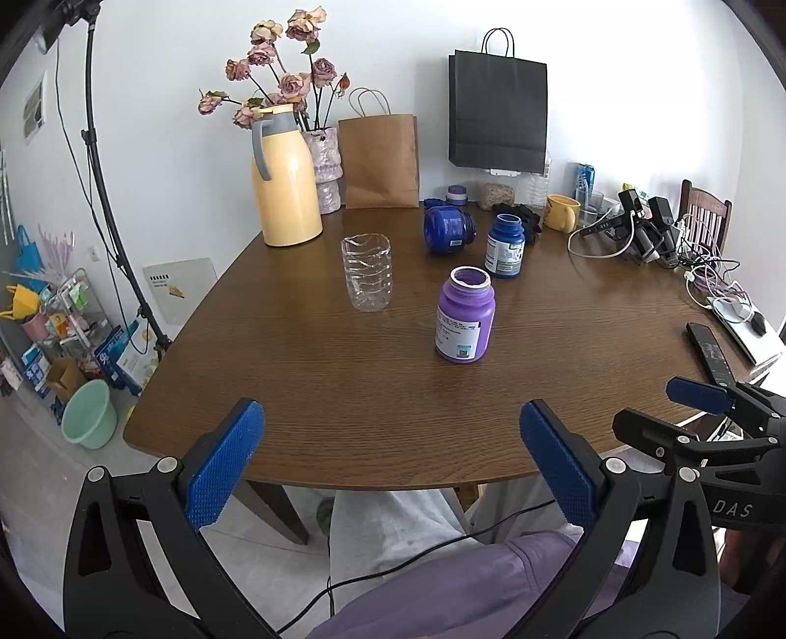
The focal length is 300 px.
Q: Is `depth(the upright blue jar at x=505, y=246) - depth(the open purple jar at x=463, y=315)` negative or positive?
A: positive
Q: A laser rangefinder at the camera fires one pulse that strikes both the open purple jar at x=463, y=315 and the upright blue jar at x=505, y=246. Does the reflection off the open purple jar at x=463, y=315 come back later?
A: no
